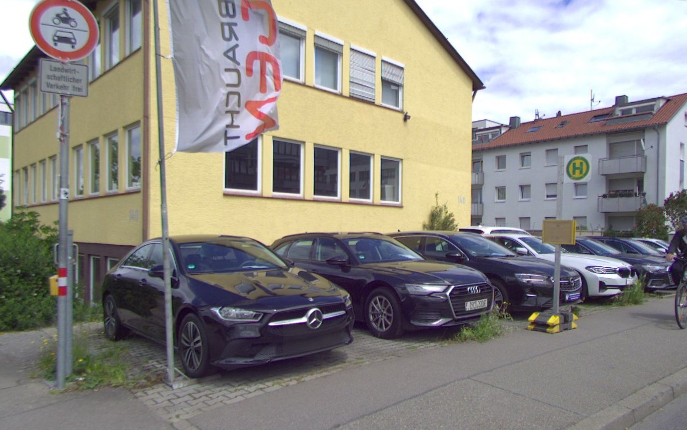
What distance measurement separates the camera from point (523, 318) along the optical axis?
8102 millimetres

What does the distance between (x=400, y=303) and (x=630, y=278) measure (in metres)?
5.97

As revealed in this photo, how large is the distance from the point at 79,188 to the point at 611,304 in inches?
629

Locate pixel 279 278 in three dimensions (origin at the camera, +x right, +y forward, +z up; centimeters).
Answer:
(-67, 512, -64)

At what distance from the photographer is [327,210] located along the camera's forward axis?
613 inches

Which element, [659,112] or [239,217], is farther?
[659,112]

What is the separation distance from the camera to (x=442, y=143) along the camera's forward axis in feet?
65.1

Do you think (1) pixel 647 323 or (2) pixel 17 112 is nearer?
(1) pixel 647 323

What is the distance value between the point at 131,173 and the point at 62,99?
8.98 meters

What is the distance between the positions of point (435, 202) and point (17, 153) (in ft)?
62.3

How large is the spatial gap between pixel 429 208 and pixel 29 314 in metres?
14.1

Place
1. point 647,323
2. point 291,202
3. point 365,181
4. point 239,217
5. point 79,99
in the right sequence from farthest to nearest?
point 365,181, point 291,202, point 239,217, point 647,323, point 79,99

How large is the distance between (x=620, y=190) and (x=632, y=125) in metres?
4.59

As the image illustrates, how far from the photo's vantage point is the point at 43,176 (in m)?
19.9

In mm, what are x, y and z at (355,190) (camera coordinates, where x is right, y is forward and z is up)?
(510, 20115, 938)

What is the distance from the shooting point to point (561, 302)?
7986mm

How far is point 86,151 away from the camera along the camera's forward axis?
15333mm

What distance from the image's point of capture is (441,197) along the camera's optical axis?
19.8 meters

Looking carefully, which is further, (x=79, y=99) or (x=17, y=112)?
(x=17, y=112)

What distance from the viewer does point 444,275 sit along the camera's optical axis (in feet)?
21.4

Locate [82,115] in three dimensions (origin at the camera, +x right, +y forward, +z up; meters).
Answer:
(-8.19, 15.59, 2.99)

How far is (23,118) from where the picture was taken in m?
22.1

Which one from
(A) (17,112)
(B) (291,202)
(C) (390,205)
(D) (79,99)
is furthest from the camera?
(A) (17,112)
